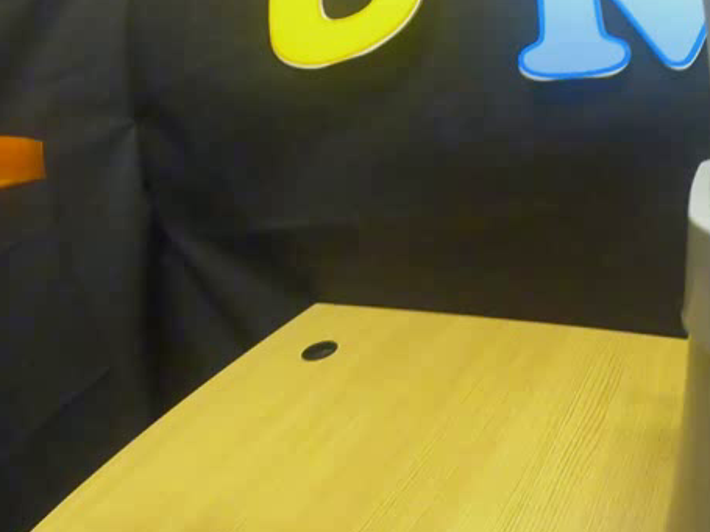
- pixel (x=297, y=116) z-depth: 696 mm
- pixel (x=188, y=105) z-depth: 814 mm
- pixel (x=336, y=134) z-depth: 673 mm
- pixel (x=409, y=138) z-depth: 611 mm
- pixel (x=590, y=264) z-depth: 535 mm
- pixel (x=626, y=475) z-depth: 323 mm
